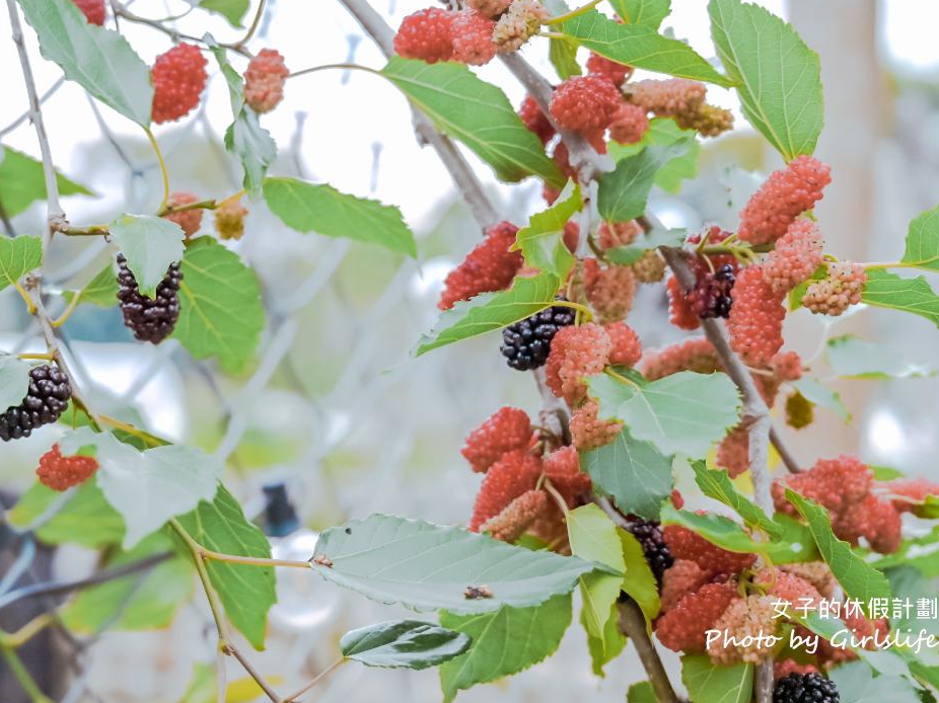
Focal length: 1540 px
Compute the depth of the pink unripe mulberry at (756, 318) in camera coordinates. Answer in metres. 0.370
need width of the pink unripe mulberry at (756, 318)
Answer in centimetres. 1.3
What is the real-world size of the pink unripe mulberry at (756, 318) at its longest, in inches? 1.0
